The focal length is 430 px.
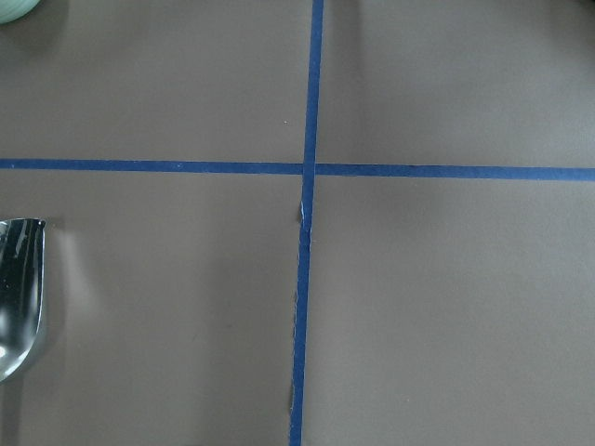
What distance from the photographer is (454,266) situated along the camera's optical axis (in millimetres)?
349

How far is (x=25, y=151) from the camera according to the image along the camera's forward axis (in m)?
0.414

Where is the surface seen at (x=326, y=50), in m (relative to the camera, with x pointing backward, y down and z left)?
(-0.380, -0.151, -0.025)

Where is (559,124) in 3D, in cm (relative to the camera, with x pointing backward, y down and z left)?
(-34.7, -7.8, -21.1)

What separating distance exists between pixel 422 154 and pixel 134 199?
25.9cm

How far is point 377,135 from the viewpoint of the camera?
367 millimetres

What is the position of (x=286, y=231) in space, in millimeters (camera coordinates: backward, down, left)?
(-371, 9, 10)

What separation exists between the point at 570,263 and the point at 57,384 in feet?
1.479

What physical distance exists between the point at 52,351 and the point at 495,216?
40.7cm

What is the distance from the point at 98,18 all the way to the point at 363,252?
0.339 meters

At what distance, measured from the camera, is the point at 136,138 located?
1.308ft

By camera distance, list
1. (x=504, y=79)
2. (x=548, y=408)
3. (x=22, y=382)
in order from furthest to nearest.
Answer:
(x=22, y=382) > (x=504, y=79) > (x=548, y=408)

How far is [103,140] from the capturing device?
40.3 cm

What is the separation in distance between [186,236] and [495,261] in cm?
26.2

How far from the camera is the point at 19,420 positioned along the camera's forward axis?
391 mm

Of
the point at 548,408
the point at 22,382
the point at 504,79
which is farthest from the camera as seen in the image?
the point at 22,382

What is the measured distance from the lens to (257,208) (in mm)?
377

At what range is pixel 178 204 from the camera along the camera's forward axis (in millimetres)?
387

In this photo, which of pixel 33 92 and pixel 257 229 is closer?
pixel 257 229

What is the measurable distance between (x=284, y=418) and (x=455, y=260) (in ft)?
0.630

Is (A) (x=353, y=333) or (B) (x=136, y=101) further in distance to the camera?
(B) (x=136, y=101)

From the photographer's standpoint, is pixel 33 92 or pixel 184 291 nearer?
pixel 184 291

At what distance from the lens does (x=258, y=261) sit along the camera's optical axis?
0.372 m
